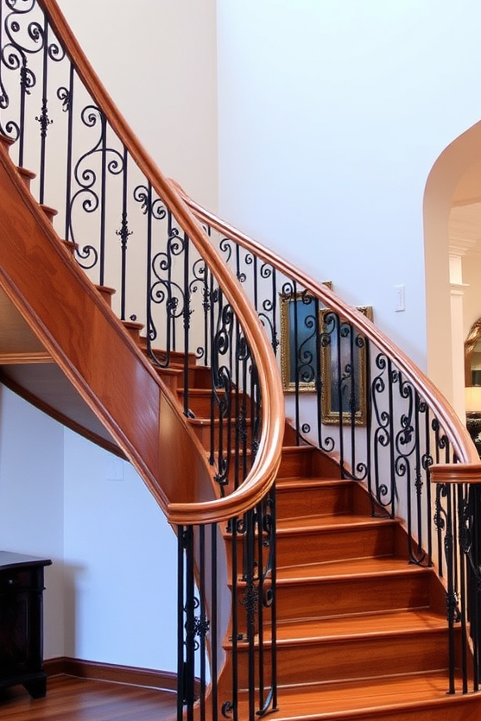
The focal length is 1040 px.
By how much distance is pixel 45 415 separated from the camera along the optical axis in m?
5.92

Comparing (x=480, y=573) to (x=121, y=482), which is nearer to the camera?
(x=480, y=573)

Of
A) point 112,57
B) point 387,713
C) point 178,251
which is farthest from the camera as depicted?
point 112,57

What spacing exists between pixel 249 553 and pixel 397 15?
3421mm

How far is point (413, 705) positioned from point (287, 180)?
133 inches

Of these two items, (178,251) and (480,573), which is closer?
(480,573)

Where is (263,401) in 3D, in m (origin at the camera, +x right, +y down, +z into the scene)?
(0.08, 0.15, 3.83)

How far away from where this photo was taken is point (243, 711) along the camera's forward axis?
12.2 feet

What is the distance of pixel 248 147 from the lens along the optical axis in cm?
653

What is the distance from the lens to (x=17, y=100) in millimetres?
5870

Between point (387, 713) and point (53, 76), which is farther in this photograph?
point (53, 76)

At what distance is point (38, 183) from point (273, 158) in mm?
1442

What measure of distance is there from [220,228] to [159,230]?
1.03m

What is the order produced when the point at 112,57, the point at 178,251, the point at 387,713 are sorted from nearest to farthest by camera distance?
1. the point at 387,713
2. the point at 178,251
3. the point at 112,57

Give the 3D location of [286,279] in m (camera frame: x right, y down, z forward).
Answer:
(0.27, -0.49, 6.24)

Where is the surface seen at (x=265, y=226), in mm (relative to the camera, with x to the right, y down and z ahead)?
(152, -818, 6346)

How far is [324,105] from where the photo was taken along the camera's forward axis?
604 centimetres

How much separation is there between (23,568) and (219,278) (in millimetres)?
2058

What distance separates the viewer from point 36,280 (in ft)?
13.1

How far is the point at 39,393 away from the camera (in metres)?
5.59

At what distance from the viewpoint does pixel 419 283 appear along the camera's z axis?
5.46 meters

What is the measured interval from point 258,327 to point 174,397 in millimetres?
594

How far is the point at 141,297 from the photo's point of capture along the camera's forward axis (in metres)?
6.37
